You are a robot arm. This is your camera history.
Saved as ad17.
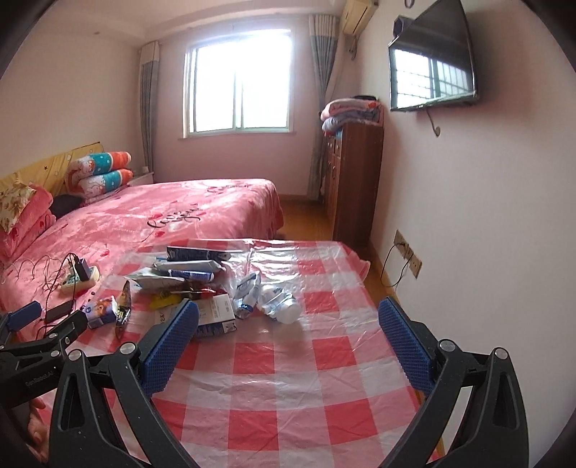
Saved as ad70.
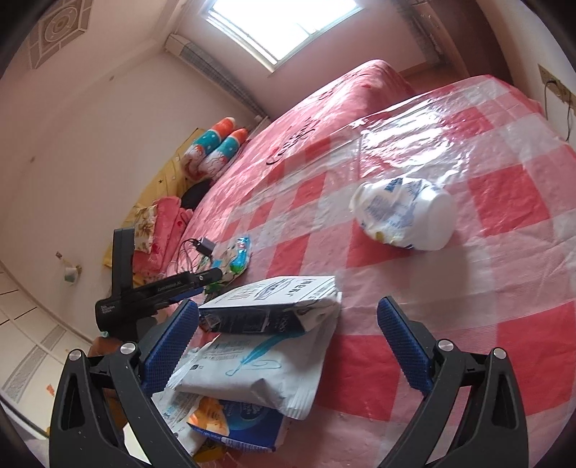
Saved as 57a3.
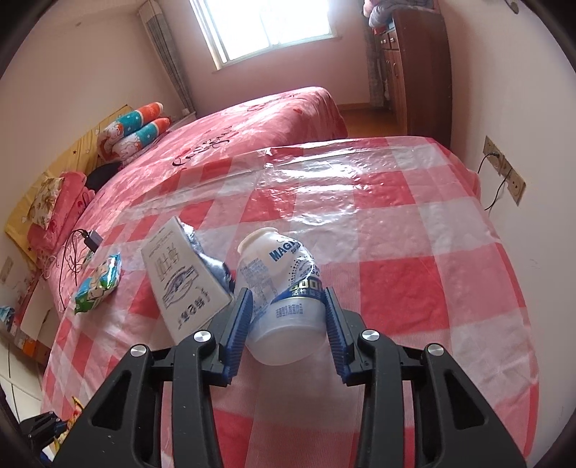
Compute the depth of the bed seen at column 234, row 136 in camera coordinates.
750 mm.
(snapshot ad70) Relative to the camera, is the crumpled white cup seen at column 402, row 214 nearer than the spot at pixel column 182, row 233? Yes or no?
Yes.
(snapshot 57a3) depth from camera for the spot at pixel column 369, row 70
1607 mm.
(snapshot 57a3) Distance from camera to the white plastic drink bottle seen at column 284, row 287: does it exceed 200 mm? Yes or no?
No.
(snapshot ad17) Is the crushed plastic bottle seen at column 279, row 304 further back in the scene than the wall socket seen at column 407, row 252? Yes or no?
No.
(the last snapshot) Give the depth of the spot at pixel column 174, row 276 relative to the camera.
155 mm.
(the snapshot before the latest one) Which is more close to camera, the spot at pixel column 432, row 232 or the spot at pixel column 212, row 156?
The spot at pixel column 432, row 232.
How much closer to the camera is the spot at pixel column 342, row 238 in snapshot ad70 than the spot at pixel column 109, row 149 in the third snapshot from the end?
1703 mm.
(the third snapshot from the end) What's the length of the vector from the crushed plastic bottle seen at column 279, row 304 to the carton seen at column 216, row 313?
102 mm.
